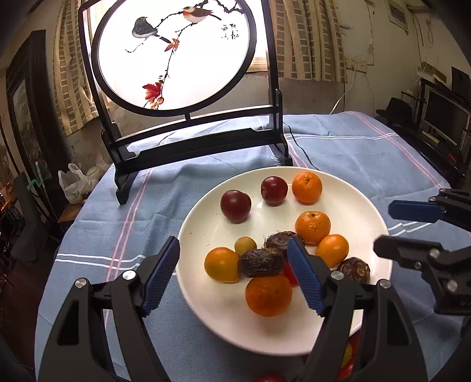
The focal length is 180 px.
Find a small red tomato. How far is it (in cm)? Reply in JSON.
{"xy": [273, 187], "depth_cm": 24.4}
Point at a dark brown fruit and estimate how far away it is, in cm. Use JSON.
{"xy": [355, 268], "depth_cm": 13.9}
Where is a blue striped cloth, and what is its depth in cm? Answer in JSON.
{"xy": [108, 239], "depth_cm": 24.5}
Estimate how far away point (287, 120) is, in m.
0.512
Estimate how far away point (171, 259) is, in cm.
10.0
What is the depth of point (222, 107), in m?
0.954
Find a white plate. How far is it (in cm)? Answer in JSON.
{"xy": [290, 333], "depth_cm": 12.4}
